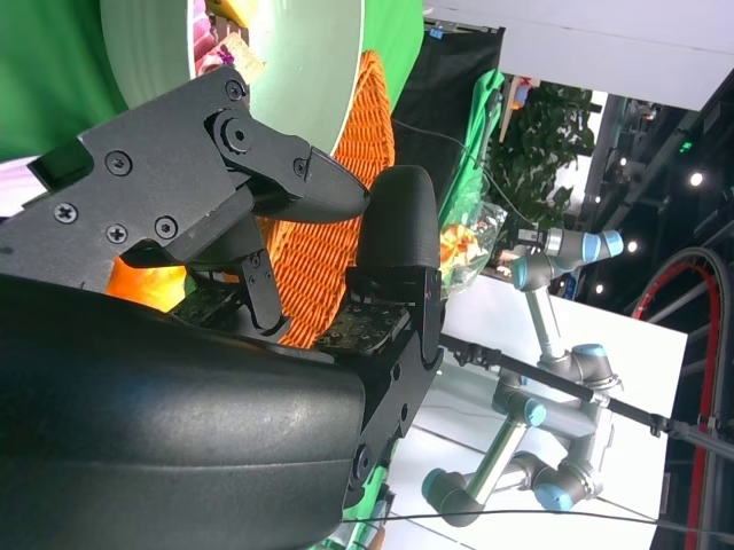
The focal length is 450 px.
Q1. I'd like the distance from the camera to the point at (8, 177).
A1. 0.21 m.

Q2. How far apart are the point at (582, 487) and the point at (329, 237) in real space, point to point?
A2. 1.48 m.

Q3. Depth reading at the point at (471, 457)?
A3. 1.83 m.

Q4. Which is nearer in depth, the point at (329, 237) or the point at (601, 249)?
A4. The point at (329, 237).

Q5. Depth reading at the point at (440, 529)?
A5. 1.78 m.

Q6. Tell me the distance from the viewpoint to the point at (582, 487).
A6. 1.51 m.

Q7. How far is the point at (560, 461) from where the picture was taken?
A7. 1.61 m.

